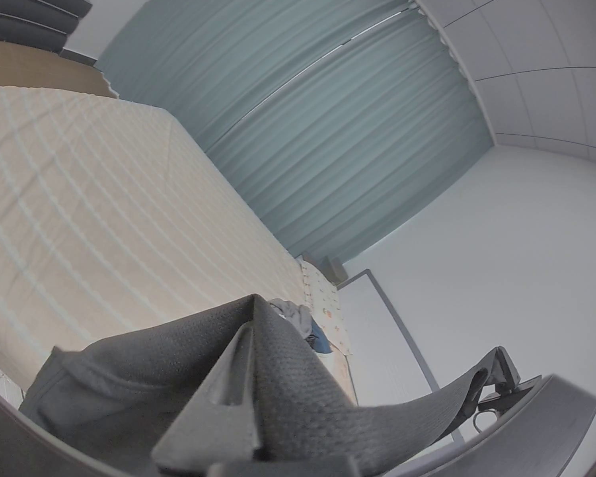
Which is farther out, the point at (89,331) or the point at (158,38)?
Answer: The point at (158,38).
What's the distance between the point at (340,172) and the point at (255,128)? Give it in m. Round it.
Answer: Approximately 0.8 m.
I'd like to know the distance between the point at (158,38) and the point at (274,44). Give it in m. Round it.
Answer: It comes to 1.1 m.
Along the viewing direction, how far away is the point at (340,172)? Give it in m. Round it.
Answer: It's 1.8 m away.
How much is the distance from the point at (89,331) to the point at (325,153)? Give it in m. Round it.
Answer: About 1.8 m apart.
Which one is closer up, the point at (255,128) or the point at (444,300)?
Answer: the point at (444,300)
